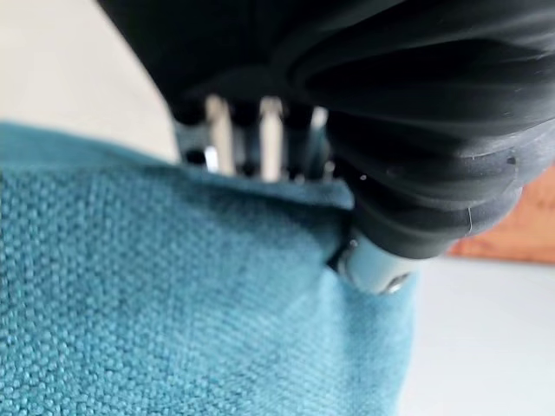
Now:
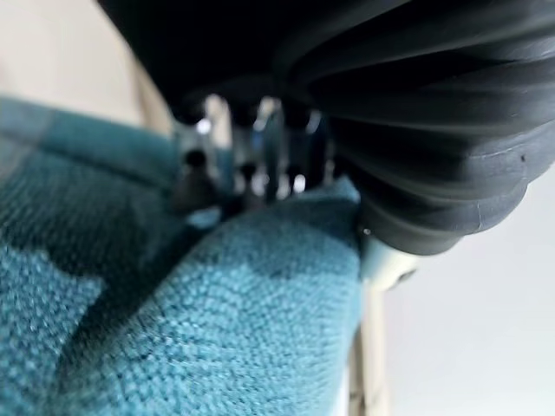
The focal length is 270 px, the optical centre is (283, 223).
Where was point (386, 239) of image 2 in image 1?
on the gripper
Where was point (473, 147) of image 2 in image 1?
on the gripper
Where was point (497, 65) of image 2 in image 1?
on the gripper
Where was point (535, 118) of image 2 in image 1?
on the gripper
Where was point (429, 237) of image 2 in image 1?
on the gripper
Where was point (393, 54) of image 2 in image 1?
on the gripper
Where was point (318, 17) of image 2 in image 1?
on the gripper
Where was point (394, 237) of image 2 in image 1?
on the gripper
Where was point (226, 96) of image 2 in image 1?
on the gripper
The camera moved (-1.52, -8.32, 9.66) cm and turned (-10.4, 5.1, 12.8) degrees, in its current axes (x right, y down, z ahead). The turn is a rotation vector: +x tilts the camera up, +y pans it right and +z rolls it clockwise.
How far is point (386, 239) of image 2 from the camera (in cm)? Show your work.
In image 1: it moves with the camera, so can't triangulate
Depth by eye ≈ 7.3 cm
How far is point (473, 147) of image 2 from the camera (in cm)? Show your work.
In image 1: it moves with the camera, so can't triangulate
Depth by eye ≈ 5.4 cm
